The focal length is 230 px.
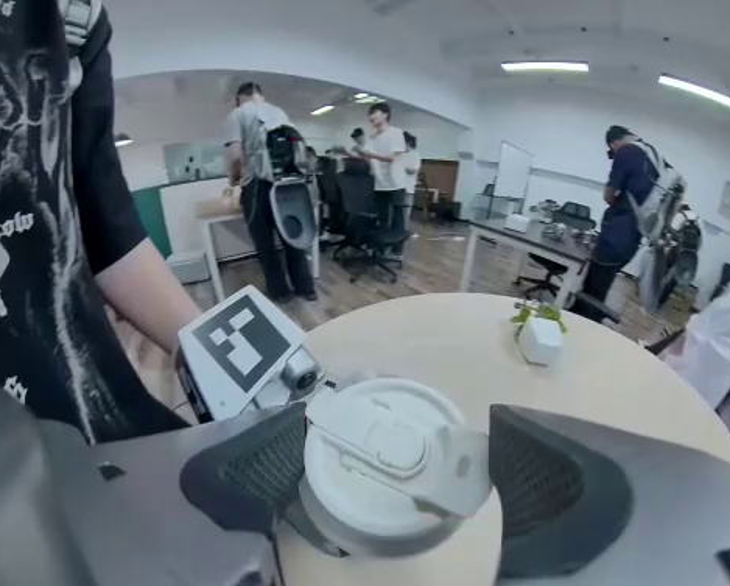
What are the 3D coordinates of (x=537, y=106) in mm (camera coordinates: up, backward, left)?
(3476, -2932, -3075)

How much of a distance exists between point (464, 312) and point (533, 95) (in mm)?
5236

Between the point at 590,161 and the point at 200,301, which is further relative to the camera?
the point at 590,161

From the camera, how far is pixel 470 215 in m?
4.98

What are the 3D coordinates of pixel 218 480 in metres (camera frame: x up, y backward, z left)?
(-0.046, -0.045, 0.038)

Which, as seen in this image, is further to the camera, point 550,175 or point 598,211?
point 550,175

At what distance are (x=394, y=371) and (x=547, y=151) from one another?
504.9 cm

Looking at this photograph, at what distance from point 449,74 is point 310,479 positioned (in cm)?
548.7

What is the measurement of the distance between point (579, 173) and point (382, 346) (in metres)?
4.87

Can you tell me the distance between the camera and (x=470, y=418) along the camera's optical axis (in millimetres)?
295

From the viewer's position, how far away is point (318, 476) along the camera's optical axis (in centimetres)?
7.3

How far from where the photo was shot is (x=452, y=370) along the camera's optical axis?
1.240 feet

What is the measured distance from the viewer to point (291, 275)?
6.605 feet

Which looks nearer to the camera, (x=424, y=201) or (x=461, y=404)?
(x=461, y=404)

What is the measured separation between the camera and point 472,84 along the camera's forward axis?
11.785 feet

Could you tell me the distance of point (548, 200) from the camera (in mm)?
3405

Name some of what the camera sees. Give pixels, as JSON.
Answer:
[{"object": "lid", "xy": [386, 454]}]

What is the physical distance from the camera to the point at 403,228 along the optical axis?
2490 millimetres
